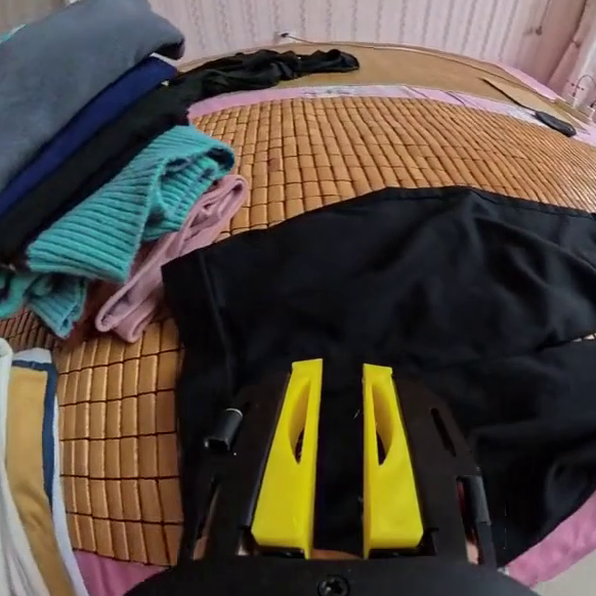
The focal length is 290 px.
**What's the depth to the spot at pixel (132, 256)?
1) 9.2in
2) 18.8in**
1

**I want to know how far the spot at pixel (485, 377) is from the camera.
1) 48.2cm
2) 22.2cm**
2

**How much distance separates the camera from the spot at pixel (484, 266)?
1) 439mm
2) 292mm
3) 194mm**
2

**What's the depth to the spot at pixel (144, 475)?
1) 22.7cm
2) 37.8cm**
1

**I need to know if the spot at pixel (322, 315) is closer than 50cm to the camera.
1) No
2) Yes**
2

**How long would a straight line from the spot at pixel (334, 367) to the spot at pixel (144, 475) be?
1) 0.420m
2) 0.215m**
2

